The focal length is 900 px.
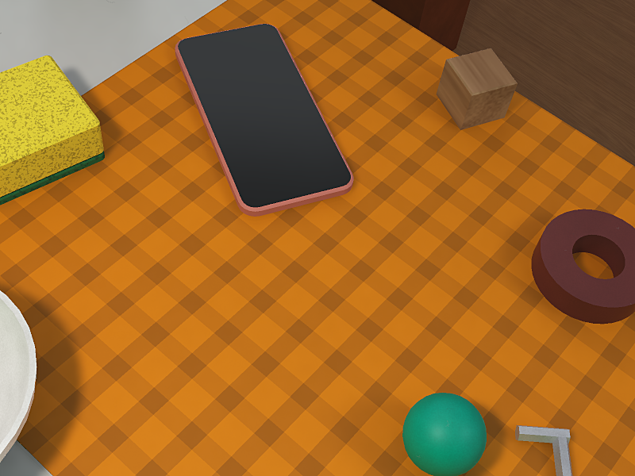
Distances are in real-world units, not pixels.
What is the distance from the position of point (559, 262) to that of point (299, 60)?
0.23 m

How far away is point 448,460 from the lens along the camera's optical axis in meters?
0.44

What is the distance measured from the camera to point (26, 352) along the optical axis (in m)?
0.44

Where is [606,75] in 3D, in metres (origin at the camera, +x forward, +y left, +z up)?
(2.031, -0.653, 0.366)

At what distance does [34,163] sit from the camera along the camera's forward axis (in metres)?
0.53

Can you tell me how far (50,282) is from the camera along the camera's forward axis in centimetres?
51.3

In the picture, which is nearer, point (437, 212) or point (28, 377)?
point (28, 377)

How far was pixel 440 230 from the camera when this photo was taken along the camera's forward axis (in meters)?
0.56

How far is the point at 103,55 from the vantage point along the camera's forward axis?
62.2 cm

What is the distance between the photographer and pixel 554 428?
0.48 metres

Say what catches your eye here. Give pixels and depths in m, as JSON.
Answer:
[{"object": "ball", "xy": [444, 435], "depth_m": 0.438}, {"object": "phone", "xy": [262, 120], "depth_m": 0.588}, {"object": "block", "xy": [475, 88], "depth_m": 0.585}]

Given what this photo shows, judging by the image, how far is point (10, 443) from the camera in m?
0.41

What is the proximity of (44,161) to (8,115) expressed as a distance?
3.5 cm

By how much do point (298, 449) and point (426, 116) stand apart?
25.7cm

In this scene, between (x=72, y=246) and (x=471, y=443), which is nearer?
(x=471, y=443)

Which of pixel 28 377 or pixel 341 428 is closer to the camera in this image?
pixel 28 377

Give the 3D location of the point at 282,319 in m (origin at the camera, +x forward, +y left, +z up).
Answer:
(0.513, 0.020, -0.046)

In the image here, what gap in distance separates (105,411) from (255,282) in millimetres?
113
